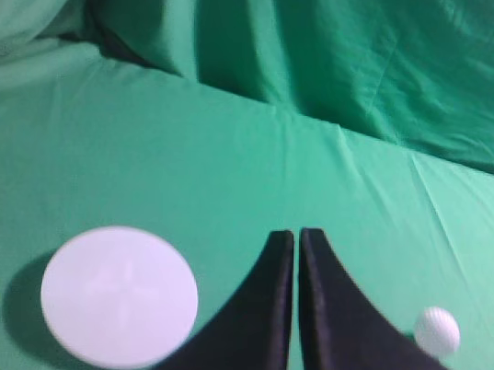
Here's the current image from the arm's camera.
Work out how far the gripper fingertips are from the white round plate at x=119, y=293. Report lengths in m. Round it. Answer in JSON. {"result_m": 0.29}
